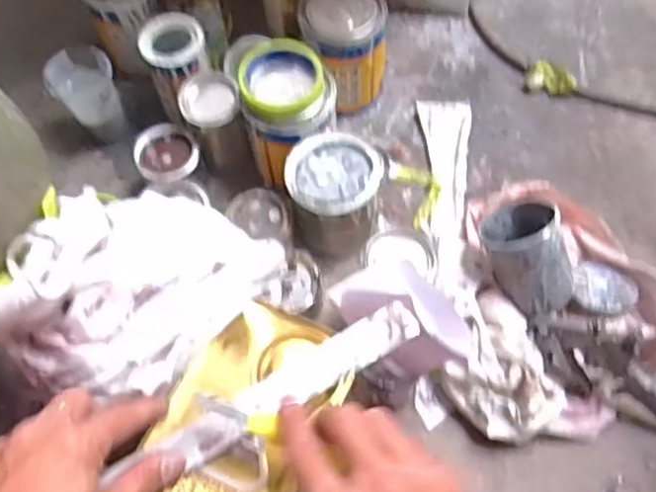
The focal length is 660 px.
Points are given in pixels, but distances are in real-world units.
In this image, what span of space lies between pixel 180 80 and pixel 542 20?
53.3 cm

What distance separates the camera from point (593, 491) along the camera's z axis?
0.649m

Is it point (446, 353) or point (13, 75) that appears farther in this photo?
point (13, 75)

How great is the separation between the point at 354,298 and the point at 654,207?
1.419 ft

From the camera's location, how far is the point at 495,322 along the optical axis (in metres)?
0.662

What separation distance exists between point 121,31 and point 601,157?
0.631m

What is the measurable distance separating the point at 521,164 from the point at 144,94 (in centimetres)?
50.5

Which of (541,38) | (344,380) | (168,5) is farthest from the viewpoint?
(541,38)

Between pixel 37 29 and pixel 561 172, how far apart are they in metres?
0.789

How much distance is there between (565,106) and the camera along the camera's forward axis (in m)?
0.874

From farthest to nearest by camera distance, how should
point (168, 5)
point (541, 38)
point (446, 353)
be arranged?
point (541, 38) > point (168, 5) > point (446, 353)

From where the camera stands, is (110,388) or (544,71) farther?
(544,71)

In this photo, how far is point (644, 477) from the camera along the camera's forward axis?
2.132 feet

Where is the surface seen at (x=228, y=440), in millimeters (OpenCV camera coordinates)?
(-64, 125, 428)

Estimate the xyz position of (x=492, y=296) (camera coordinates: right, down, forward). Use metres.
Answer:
(0.172, 0.053, 0.686)

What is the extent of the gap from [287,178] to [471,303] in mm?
235

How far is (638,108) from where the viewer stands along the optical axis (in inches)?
34.18

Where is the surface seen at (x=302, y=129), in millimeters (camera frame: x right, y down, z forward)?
(-27, -127, 725)

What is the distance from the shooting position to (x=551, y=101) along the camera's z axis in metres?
0.879

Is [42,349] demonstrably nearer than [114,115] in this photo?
Yes

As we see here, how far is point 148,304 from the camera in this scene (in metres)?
0.497

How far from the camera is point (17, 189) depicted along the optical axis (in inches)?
19.92

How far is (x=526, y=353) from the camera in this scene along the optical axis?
65.3 cm
